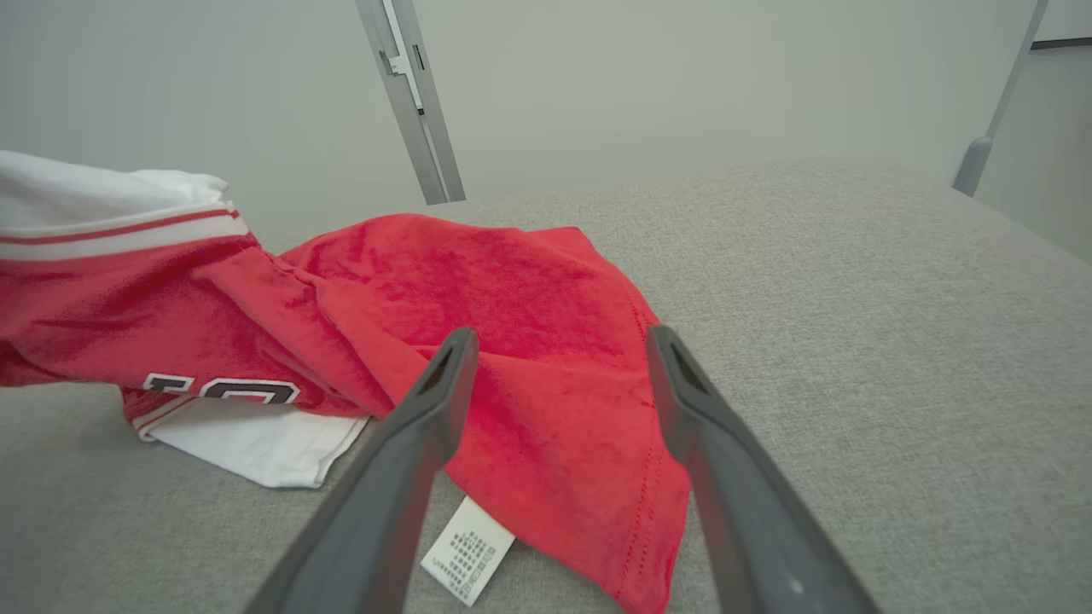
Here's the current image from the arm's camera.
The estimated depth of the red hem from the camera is 153 millimeters.
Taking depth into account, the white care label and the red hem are 80 millimeters apart.
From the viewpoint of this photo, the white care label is 168 millimeters away.
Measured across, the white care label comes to 27 millimeters.
